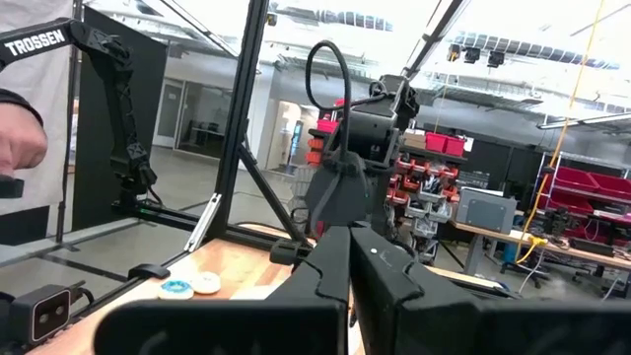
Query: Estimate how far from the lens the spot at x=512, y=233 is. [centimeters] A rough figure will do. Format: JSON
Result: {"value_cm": 209}
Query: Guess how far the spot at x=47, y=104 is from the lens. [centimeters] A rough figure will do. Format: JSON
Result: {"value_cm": 203}
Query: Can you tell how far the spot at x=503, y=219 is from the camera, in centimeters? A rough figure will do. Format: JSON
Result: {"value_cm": 204}
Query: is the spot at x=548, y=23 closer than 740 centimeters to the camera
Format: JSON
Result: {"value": true}
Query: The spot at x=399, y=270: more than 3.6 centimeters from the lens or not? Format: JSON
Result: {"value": true}
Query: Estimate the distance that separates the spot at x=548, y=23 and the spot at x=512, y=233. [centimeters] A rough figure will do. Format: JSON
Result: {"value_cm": 246}
